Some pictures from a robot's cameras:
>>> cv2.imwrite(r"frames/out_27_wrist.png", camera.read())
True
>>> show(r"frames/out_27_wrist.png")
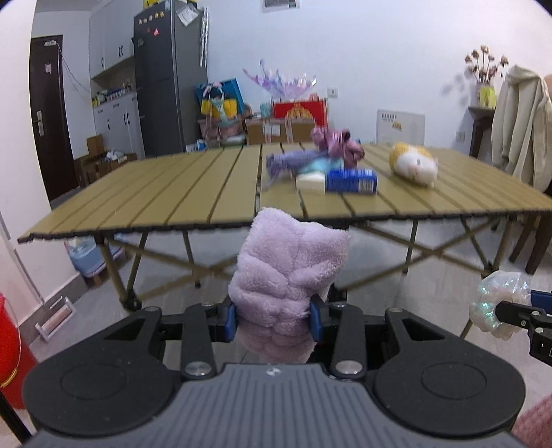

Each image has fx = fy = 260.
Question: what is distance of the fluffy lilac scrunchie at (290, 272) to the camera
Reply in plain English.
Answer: Relative to the camera, the fluffy lilac scrunchie at (290, 272) sits at a depth of 12.8 centimeters.

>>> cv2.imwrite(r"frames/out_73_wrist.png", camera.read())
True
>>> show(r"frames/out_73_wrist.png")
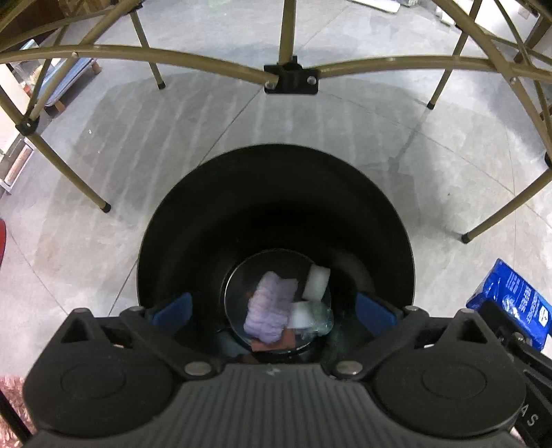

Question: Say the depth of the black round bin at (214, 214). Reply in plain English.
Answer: In this image, the depth of the black round bin at (214, 214) is roughly 26.8 centimeters.

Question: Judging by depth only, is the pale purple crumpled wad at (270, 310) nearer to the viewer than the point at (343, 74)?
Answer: No

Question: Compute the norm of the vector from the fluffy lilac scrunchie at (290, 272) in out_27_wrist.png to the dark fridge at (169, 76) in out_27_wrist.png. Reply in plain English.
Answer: The distance of the fluffy lilac scrunchie at (290, 272) in out_27_wrist.png from the dark fridge at (169, 76) in out_27_wrist.png is about 234.8 centimeters.

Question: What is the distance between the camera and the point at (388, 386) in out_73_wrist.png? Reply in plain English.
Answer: Relative to the camera, the point at (388, 386) in out_73_wrist.png sits at a depth of 4.9 centimeters.

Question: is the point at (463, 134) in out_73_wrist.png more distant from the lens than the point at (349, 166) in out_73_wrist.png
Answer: Yes

